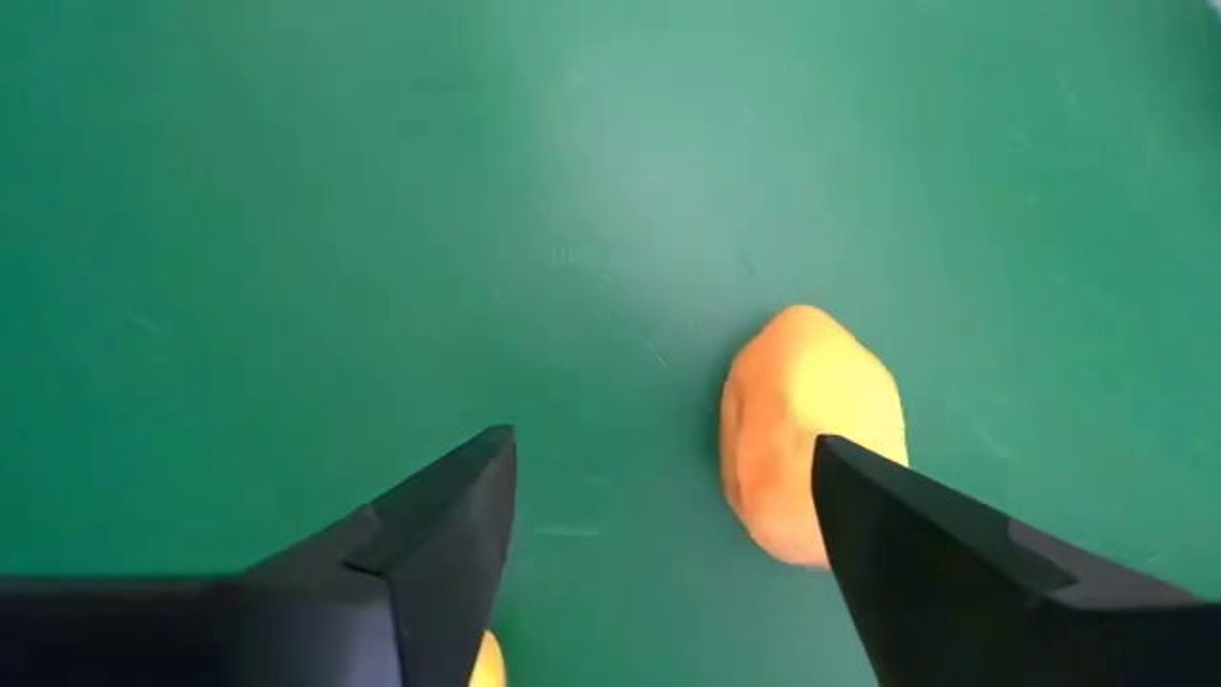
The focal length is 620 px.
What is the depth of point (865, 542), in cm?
8.8
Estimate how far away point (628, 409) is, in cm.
21.9
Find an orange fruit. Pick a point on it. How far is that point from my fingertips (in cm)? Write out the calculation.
Where the fingertips would meet: pixel (673, 453), depth: about 10.9 cm
Orange fruit: pixel (811, 388), depth: about 16.5 cm
Forward = object depth - fingertip depth = 16.5 - 10.9 = 5.6 cm
Right of the fingertips: about 4.2 cm
Down from the fingertips: about -0.8 cm
Straight-line distance = sqrt(forward^2 + right^2 + down^2) = sqrt(5.6^2 + 4.2^2 + (-0.8)^2) = 7.0 cm
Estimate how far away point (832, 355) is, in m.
0.168
